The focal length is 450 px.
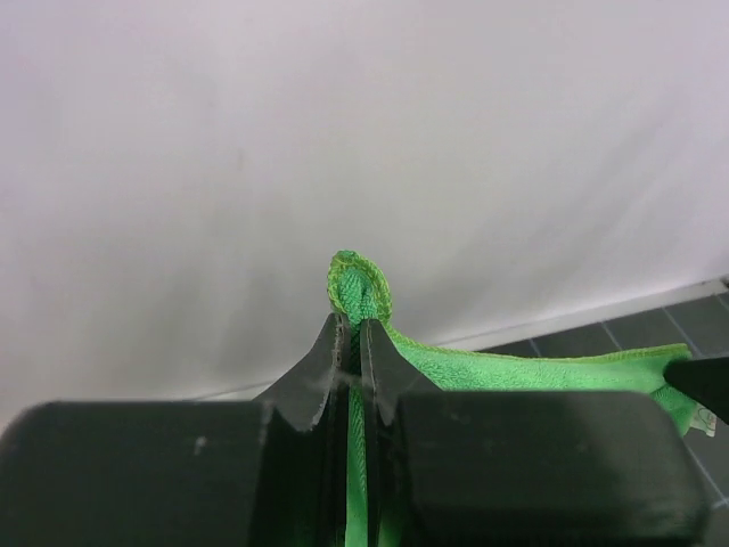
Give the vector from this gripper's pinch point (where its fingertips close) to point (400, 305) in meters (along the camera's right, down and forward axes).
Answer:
(0.031, 0.006, 0.206)

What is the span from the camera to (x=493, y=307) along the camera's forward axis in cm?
42.0

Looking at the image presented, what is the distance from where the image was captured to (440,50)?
0.189m

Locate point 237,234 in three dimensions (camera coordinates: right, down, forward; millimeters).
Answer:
(-67, -22, 233)

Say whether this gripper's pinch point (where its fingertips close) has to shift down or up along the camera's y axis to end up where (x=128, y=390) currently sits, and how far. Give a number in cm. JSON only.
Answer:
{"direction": "down", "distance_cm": 6.3}

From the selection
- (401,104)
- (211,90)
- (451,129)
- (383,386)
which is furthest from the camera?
(451,129)

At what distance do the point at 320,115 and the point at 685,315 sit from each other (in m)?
0.555

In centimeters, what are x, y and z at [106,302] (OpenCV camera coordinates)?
(-13.9, 1.4, 23.9)

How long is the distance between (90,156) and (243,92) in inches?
2.53

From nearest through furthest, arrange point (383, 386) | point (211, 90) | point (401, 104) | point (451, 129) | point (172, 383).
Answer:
point (383, 386) → point (211, 90) → point (401, 104) → point (451, 129) → point (172, 383)

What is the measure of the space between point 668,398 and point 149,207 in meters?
0.298

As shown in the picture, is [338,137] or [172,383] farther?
[172,383]

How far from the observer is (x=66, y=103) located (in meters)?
0.154

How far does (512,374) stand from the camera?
211 mm

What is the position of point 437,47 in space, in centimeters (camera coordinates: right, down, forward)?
(3.0, -9.6, 18.7)

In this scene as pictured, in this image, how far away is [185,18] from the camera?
14.7 cm

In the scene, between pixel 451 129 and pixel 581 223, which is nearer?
pixel 451 129

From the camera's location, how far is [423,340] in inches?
16.72

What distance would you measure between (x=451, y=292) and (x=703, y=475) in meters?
0.303

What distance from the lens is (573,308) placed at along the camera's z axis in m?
0.498

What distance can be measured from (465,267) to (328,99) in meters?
0.191

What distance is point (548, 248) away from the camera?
1.200 ft

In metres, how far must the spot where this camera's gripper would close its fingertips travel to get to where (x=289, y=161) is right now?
0.098

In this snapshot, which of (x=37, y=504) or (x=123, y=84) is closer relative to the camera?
(x=37, y=504)

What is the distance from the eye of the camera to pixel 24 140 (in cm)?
15.9

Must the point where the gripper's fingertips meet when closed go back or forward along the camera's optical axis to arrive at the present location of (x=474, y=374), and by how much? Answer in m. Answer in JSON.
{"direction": "forward", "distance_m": 0.049}

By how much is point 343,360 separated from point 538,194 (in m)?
0.232
